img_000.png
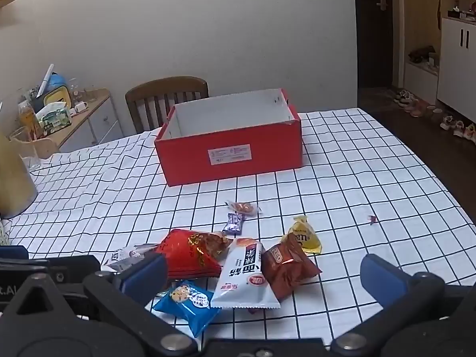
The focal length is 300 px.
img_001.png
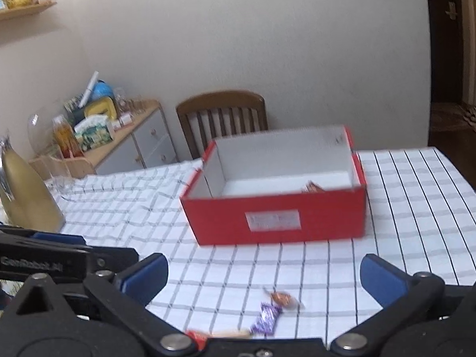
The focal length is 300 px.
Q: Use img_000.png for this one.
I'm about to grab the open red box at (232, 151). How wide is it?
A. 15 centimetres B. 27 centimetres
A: B
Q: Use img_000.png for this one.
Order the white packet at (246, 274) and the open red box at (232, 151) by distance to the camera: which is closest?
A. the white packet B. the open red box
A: A
